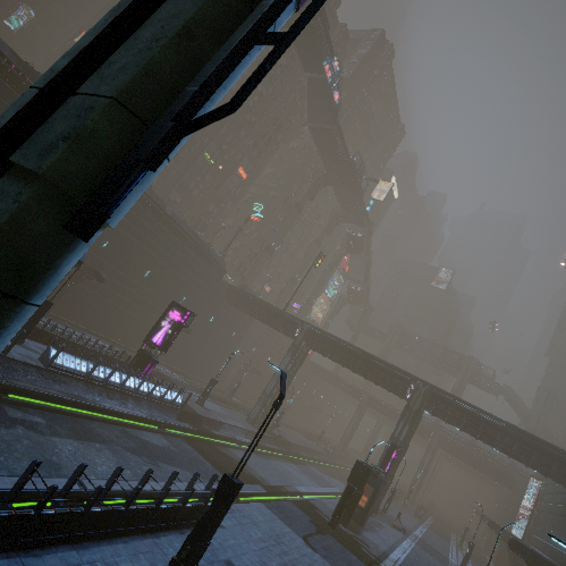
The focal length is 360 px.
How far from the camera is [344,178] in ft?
195

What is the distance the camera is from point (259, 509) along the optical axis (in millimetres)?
17014

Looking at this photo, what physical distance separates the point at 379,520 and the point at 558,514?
14.8 metres

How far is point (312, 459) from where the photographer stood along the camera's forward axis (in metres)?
46.5

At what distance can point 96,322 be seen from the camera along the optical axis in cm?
3565

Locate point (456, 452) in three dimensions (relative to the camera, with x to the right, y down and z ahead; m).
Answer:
(28.59, 27.65, 58.71)

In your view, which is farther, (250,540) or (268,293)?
(268,293)

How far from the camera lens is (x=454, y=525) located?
6960 cm

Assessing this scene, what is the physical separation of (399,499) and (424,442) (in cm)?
2644

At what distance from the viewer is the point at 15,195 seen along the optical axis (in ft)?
10.2

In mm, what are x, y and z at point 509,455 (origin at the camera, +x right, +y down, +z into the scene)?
(18601, 14059, 29059)

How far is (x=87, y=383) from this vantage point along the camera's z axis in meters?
20.1

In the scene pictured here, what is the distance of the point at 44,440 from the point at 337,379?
62412 mm

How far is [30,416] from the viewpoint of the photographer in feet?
50.2

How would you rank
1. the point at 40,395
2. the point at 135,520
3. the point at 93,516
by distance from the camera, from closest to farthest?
the point at 93,516, the point at 135,520, the point at 40,395

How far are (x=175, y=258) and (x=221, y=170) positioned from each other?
20.8 meters

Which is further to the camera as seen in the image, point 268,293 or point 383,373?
point 268,293

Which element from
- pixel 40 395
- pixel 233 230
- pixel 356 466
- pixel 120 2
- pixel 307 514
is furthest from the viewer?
pixel 233 230

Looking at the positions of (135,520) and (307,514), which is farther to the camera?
(307,514)

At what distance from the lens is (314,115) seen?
51.5m

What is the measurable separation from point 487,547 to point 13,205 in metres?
78.3

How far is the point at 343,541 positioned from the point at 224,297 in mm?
32148

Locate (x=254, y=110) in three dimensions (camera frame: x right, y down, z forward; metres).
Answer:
(-4.06, -25.57, 53.52)
